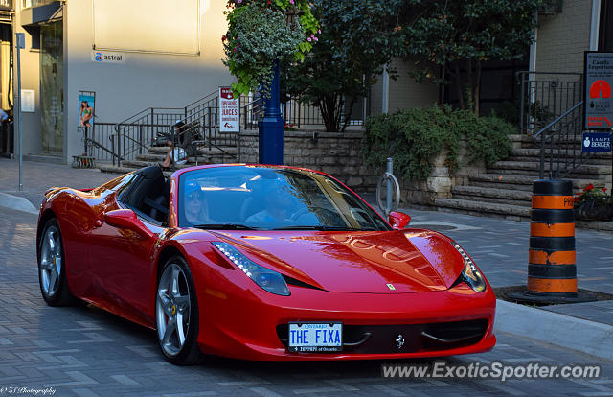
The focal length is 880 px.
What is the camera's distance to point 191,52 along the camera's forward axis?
1219 inches

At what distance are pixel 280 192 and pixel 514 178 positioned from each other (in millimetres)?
10483

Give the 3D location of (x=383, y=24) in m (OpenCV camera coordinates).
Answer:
(1.59, -3.58, 18.08)

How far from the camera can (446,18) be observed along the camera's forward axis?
17.4 m

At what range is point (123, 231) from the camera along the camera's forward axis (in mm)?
6078

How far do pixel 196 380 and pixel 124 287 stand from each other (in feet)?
4.37

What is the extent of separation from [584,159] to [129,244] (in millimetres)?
11249

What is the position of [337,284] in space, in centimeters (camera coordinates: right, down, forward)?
(17, 48, 488)

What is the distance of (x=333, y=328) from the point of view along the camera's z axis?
15.5ft

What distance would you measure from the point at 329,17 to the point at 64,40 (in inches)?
526

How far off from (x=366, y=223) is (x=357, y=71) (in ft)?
45.1

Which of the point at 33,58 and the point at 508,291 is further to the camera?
the point at 33,58

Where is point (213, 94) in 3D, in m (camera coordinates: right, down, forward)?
(-3.31, -3.69, 31.11)

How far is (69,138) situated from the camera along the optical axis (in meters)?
28.7

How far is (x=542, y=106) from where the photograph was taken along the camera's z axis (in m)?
17.9

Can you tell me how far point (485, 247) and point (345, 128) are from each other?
13085 mm

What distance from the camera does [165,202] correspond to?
20.3 feet

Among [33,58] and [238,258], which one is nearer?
[238,258]

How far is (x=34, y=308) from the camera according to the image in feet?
23.5

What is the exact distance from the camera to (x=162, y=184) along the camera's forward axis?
21.4 ft

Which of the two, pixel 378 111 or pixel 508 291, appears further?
pixel 378 111

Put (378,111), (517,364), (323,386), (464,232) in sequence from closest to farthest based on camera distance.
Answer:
(323,386) → (517,364) → (464,232) → (378,111)

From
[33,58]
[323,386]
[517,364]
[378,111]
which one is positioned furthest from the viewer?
[33,58]
